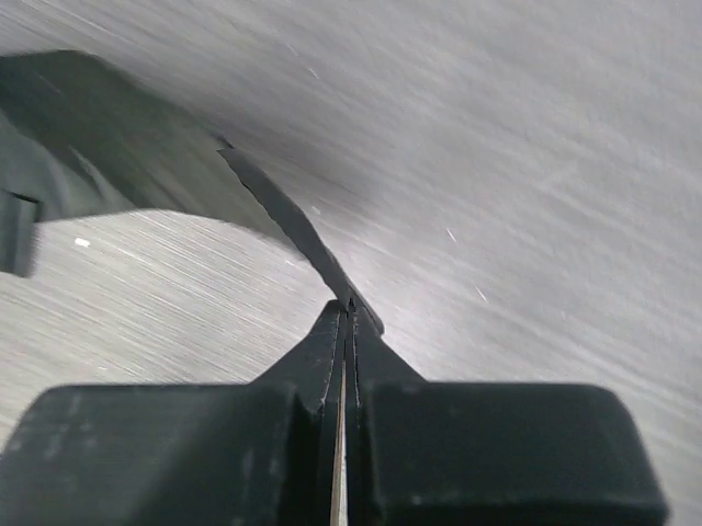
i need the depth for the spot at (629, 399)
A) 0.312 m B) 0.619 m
A) 0.312 m
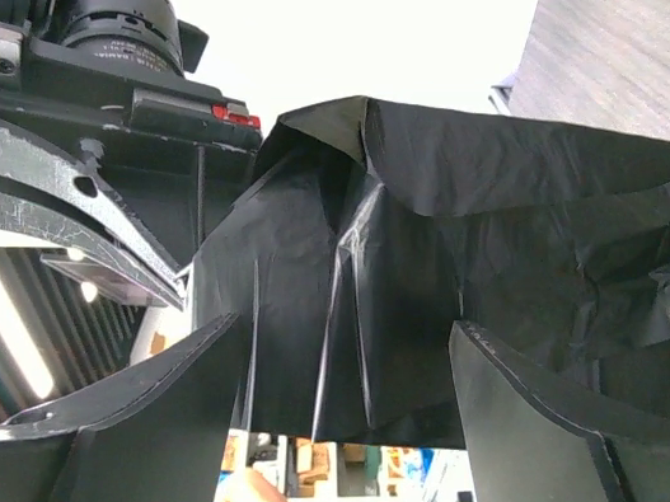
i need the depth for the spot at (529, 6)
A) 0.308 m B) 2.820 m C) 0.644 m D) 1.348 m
C) 0.644 m
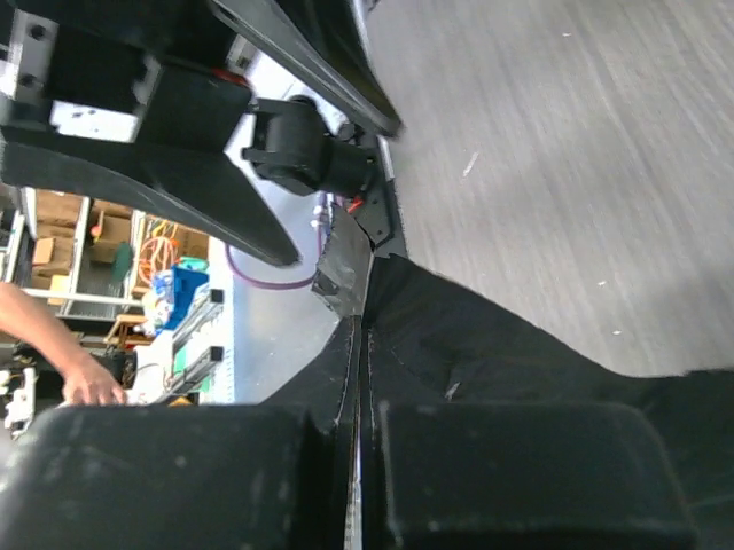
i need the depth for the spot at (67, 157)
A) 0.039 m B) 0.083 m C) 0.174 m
C) 0.174 m
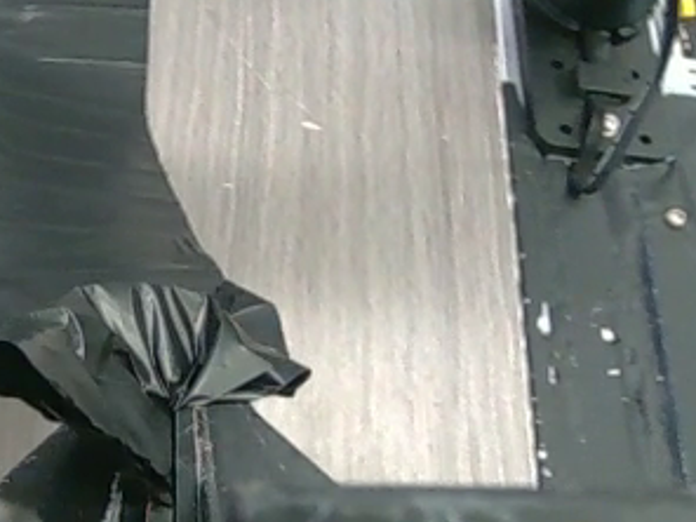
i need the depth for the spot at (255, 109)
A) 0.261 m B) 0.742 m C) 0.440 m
C) 0.440 m
